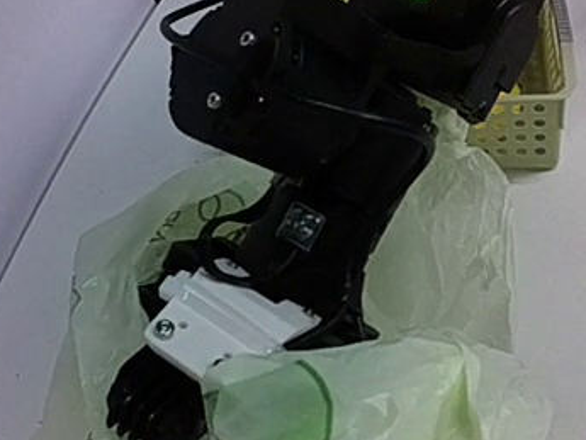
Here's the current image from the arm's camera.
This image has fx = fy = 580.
Tell me the distance from the camera to point x=352, y=39.
Options: 299 mm | 199 mm
Answer:
199 mm
What depth does the camera see point x=55, y=308 at?
Options: 516 mm | 174 mm | 890 mm | 300 mm
Answer:
516 mm
Estimate the distance between the camera and point x=542, y=337.
Options: 348 mm | 536 mm
Answer:
348 mm
distance from camera to point x=22, y=206?
Options: 633 mm | 144 mm | 302 mm
Answer:
633 mm
Point x=233, y=338 vs point x=449, y=118, which is nearer the lens?
Options: point x=449, y=118 | point x=233, y=338
Answer:
point x=233, y=338
What depth would a depth sensor at the camera report for point x=153, y=184?
Options: 575 mm | 276 mm
Answer:
575 mm
